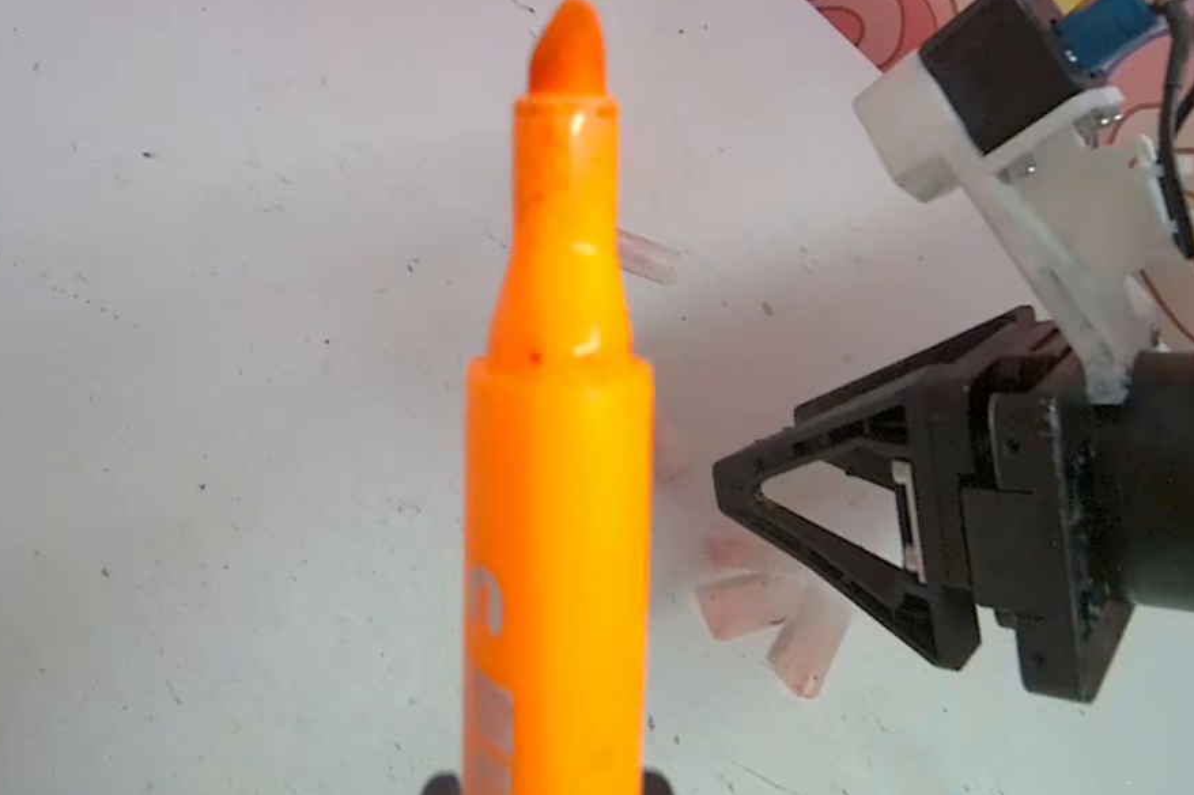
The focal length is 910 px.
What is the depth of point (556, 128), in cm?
6.3
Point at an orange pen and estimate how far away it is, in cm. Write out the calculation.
Pixel: (520, 617)
Edge pixels: (466, 571), (646, 574)
Apparent span = sqrt((646 - 466)^2 + (574 - 571)^2) = 180 px
True span ≈ 1.3 cm
Depth = focal length * true span / apparent span = 910 * 1.3 / 180 = 6.6 cm
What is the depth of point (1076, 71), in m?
0.209
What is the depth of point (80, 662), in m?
0.234
